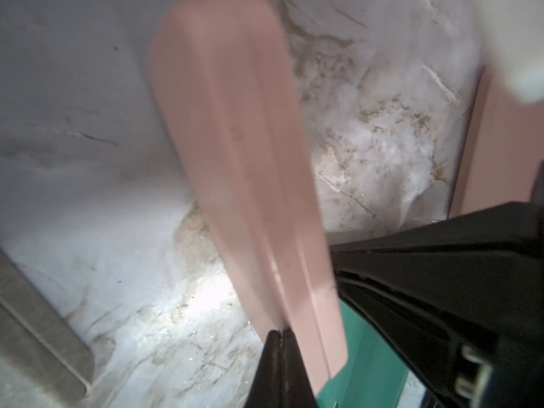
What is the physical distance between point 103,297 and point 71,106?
8.4cm

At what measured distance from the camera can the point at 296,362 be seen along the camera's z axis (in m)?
0.073

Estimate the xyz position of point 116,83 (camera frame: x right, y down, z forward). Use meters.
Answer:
(-0.065, -0.047, 0.102)

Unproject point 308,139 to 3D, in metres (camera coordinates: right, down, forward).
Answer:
(0.024, -0.038, 0.147)

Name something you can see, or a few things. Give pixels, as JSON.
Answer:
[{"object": "pink glasses case", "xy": [243, 158]}]

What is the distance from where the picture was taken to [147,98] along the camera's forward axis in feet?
0.352

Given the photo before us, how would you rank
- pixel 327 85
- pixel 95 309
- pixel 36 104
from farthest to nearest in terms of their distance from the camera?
pixel 327 85 → pixel 95 309 → pixel 36 104

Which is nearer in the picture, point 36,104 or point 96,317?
point 36,104

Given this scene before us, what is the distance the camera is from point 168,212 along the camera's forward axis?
0.122 meters

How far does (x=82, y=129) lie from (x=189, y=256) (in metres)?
0.073

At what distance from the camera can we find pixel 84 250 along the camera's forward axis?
11.1 cm

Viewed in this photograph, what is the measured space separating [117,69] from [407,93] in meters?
0.186

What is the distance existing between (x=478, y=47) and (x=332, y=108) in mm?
167

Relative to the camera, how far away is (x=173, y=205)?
0.402ft

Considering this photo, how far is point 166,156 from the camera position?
0.116 m

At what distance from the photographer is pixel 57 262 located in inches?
4.22

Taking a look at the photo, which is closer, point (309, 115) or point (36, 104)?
point (36, 104)

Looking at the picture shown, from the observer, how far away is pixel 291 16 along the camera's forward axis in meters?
0.125
